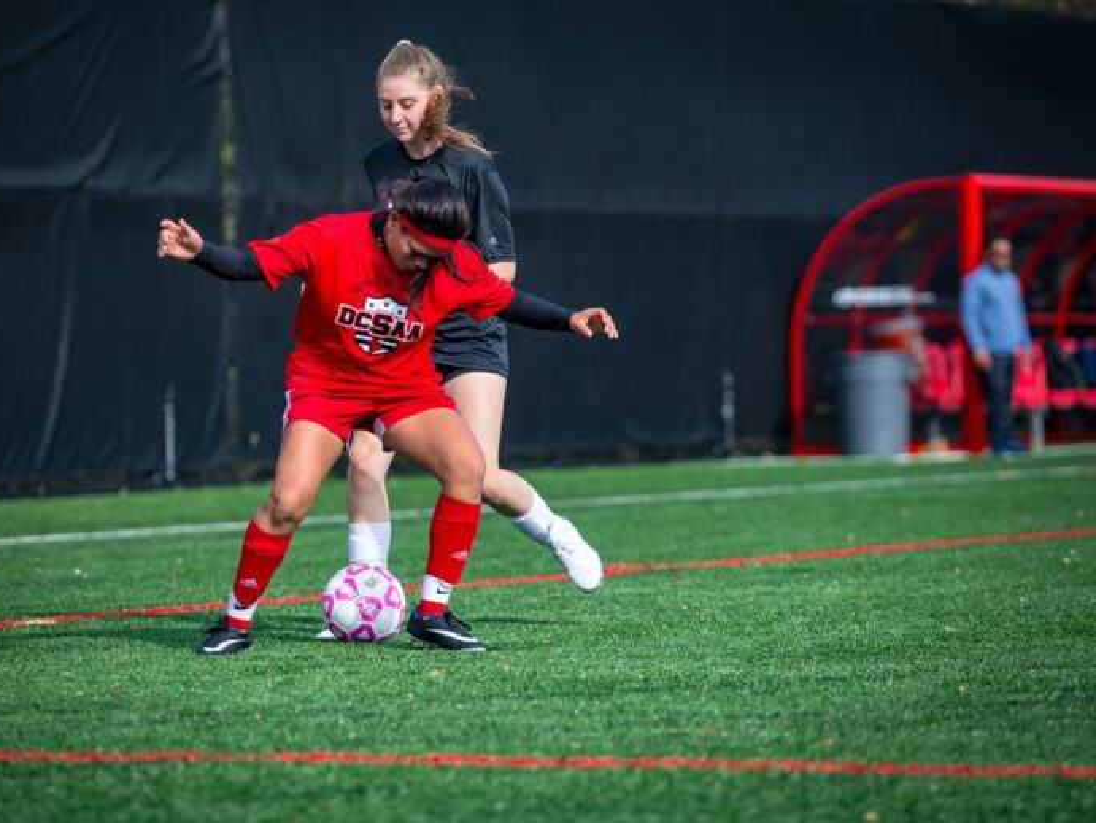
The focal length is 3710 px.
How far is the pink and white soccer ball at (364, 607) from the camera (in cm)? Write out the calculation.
Edge pixels: (321, 602), (406, 602)
Physical size ≈ 29.8 cm
Size in the image = 406 − 321 = 85 px
Distance from the camera = focal length × physical size / size in the image = 3710 × 29.8 / 85 = 1300.7 cm
